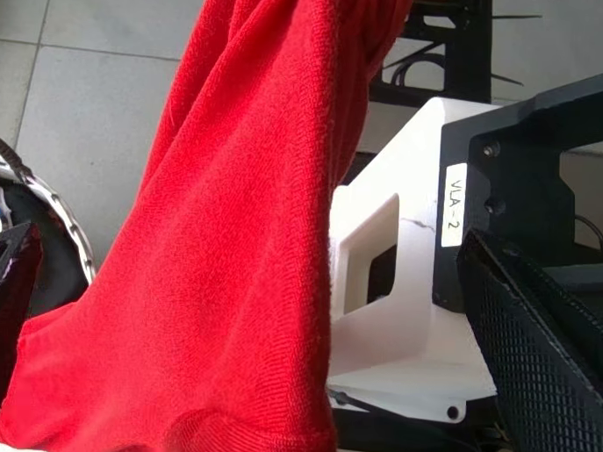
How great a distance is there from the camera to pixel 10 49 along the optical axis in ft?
3.371

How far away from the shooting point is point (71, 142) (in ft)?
3.262

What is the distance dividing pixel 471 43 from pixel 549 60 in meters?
0.676

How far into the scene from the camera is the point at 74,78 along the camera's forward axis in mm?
1031

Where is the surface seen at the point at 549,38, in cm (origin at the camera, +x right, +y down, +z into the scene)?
(46.1, -35.5, 121.0)

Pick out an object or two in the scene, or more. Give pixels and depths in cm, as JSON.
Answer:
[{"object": "floor", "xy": [94, 73], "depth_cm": 104.0}]

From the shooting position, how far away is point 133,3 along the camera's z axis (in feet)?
3.592

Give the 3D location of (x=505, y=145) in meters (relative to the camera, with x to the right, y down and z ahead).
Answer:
(0.092, -0.037, 0.290)

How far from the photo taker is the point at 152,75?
3.468ft

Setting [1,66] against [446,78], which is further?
[1,66]

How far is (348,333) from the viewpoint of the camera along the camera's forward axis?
40.8cm

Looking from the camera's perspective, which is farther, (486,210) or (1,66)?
(1,66)

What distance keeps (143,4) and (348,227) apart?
2.769 feet

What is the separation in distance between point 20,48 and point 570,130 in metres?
1.038

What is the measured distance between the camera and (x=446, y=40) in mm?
606

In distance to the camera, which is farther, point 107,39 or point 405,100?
point 107,39

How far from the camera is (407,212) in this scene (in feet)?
1.077

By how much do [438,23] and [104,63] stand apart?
2.215 feet
